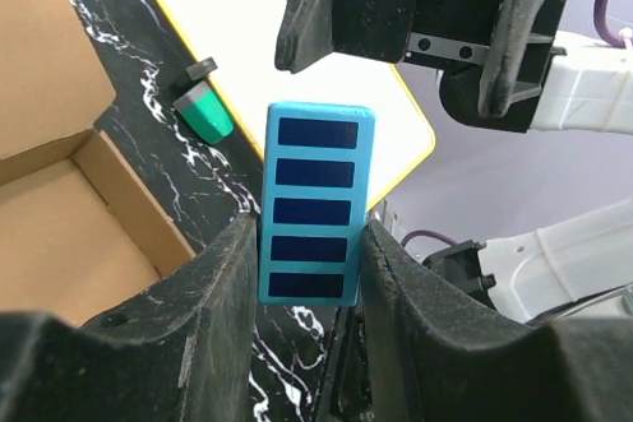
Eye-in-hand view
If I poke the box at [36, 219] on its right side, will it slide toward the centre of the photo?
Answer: no
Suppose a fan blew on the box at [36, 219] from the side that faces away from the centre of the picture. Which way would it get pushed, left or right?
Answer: right
